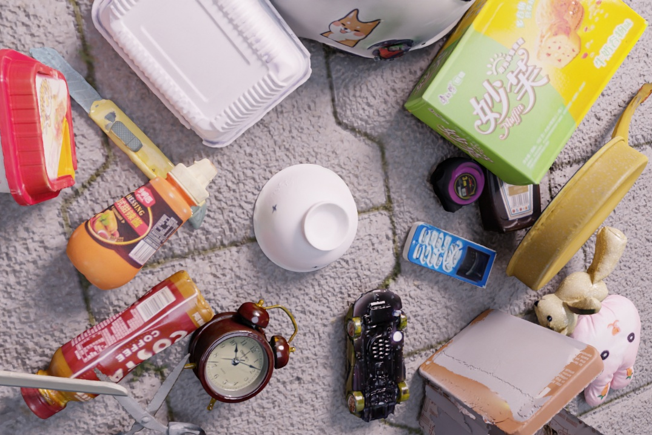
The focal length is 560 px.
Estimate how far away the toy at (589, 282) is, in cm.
69.9
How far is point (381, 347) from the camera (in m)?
0.612
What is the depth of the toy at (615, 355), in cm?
76.7
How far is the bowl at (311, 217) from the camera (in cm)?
57.5
